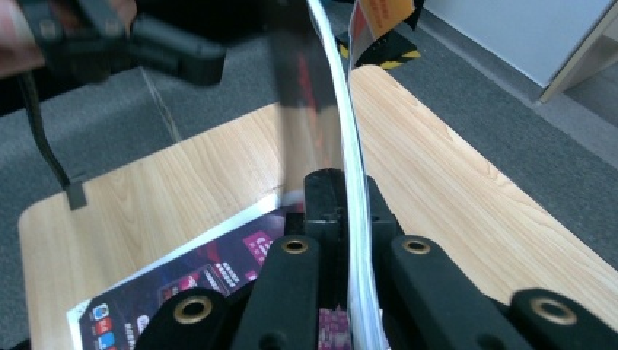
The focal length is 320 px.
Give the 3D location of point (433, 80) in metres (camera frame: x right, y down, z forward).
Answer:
(0.581, -0.433, 1.456)

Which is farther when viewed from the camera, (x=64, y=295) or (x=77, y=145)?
(x=77, y=145)

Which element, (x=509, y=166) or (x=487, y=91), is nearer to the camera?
(x=509, y=166)

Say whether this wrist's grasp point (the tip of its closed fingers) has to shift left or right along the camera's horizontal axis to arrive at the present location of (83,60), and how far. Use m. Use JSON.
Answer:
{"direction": "left", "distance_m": 0.114}

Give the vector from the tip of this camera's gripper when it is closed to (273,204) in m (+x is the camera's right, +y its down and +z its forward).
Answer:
(-0.053, 0.032, 0.290)

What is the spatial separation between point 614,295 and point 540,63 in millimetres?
1271

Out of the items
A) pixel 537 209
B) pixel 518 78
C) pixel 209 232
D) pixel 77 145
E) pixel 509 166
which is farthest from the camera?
pixel 518 78

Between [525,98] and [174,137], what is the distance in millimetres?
1516

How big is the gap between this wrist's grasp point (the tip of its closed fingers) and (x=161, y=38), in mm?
111

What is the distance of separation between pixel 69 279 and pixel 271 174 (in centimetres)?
27.2

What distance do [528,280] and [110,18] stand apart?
1.490 feet

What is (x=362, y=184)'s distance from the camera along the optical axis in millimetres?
79

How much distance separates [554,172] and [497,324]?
4.665ft

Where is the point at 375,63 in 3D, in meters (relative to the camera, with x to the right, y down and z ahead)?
(0.325, -0.536, 1.519)

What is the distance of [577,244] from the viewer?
38.8 cm

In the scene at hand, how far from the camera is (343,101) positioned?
9.0 cm

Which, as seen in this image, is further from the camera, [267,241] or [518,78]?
[518,78]

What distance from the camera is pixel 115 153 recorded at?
124.6cm

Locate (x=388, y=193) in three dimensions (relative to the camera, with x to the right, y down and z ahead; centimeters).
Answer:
(11.0, 2.5, 43.2)

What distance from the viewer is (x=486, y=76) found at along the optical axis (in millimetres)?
1466

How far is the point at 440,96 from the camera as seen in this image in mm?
1395

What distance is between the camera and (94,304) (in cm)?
32.2

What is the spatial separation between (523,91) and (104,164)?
1787 mm

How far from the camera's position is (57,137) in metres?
1.292

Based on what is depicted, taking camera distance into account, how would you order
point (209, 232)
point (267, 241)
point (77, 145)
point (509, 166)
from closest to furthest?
1. point (267, 241)
2. point (209, 232)
3. point (509, 166)
4. point (77, 145)

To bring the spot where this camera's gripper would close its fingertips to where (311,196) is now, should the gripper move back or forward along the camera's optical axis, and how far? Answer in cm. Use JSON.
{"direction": "back", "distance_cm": 1.8}

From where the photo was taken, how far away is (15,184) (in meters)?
1.168
